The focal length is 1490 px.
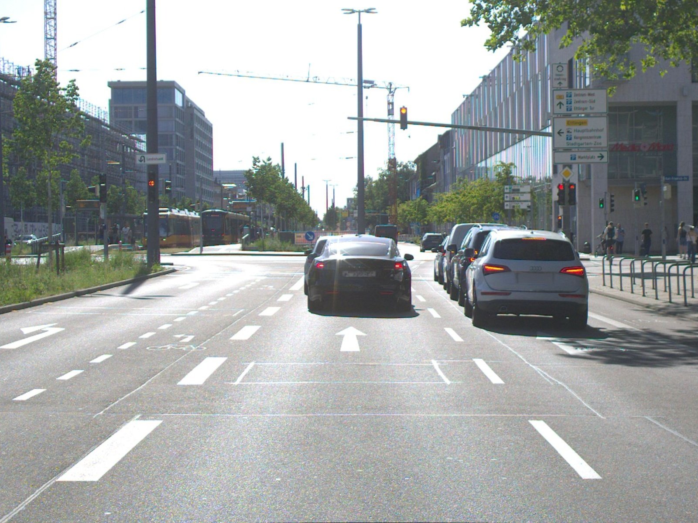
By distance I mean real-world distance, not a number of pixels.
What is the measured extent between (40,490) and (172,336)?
1268cm

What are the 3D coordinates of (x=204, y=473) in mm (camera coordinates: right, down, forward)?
(-911, 1337, 9473)

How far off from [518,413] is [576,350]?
732cm

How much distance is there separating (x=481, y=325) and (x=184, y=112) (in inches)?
1261

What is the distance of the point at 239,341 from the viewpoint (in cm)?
2057

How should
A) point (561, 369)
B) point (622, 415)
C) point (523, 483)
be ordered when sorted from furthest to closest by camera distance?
1. point (561, 369)
2. point (622, 415)
3. point (523, 483)

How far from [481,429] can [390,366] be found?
17.8 feet

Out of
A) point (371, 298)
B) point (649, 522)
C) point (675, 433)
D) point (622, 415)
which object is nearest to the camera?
point (649, 522)

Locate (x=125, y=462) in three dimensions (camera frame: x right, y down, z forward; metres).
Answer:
(-1.48, 1.33, 9.93)

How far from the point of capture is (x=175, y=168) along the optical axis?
182ft

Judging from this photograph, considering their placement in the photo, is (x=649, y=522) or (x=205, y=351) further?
(x=205, y=351)

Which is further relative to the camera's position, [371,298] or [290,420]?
[371,298]

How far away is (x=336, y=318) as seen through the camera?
85.6 feet

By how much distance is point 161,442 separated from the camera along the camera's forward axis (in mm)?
10930

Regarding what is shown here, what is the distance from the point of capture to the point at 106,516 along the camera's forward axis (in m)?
8.07

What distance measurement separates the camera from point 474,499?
8669 millimetres

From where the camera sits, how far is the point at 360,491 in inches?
347

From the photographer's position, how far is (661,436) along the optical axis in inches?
446

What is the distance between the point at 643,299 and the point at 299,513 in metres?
27.5

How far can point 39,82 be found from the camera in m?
40.1

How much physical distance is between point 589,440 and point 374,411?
8.22 ft

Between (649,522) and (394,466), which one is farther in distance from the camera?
(394,466)

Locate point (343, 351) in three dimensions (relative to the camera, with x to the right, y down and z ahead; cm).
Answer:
(-7, 114, 1907)
